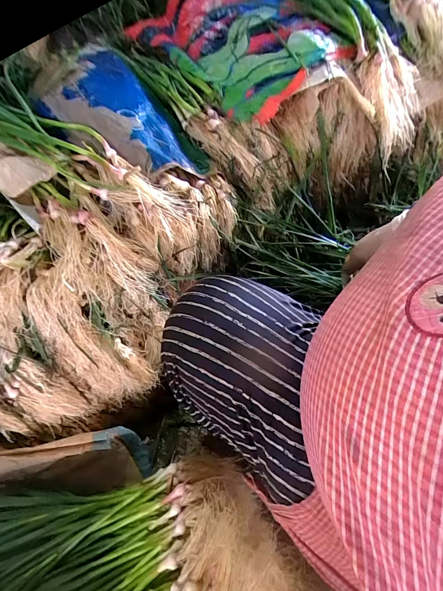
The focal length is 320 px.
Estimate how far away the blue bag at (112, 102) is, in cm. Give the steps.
Edge pixels: (41, 74), (209, 163)
Physical size ≈ 34.7 cm
Apparent size = √((209 − 41)² + (163 − 74)²) = 190 px
Depth = focal length × physical size ÷ apparent size = 320 × 34.7 ÷ 190 = 58.4 cm
